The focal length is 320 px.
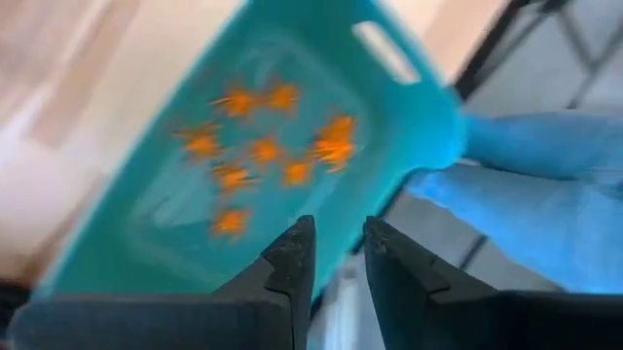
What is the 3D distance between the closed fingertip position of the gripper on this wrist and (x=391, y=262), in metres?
0.032

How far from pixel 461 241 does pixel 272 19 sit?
1.659 meters

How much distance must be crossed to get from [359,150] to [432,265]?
0.178m

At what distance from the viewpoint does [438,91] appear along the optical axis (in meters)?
0.171

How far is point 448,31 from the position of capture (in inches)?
10.10

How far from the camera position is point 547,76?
1.505 meters

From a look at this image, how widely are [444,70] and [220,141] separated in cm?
19.5

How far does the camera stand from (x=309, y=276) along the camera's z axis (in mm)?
86

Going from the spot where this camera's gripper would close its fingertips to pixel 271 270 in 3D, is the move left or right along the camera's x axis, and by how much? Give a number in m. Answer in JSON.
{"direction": "left", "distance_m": 0.019}

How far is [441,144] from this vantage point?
0.631ft

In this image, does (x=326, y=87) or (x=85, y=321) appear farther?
(x=326, y=87)

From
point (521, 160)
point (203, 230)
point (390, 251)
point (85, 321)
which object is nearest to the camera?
point (85, 321)

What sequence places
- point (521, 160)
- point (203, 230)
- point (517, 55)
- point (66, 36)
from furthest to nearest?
point (517, 55) → point (521, 160) → point (203, 230) → point (66, 36)

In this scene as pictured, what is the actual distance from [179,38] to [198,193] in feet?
0.318

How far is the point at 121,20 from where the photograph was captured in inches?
6.71

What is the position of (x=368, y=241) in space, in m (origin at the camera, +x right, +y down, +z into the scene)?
(0.017, 0.020, 0.098)

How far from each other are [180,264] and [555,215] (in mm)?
636

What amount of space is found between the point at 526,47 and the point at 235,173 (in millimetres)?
1639

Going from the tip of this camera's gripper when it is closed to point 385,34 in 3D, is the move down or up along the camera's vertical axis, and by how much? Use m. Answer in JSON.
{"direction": "up", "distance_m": 0.089}

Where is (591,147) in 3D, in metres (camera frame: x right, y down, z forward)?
(0.521, -0.057, 0.585)

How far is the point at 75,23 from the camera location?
0.163 metres

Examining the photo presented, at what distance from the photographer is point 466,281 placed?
0.064m

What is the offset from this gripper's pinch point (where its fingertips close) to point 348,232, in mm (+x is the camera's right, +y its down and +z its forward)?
(14, 20, 114)

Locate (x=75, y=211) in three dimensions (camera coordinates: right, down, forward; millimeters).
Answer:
(-145, 21, 190)

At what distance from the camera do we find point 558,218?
22.09 inches

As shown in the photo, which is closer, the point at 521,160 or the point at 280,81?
the point at 280,81

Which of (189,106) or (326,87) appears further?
(326,87)
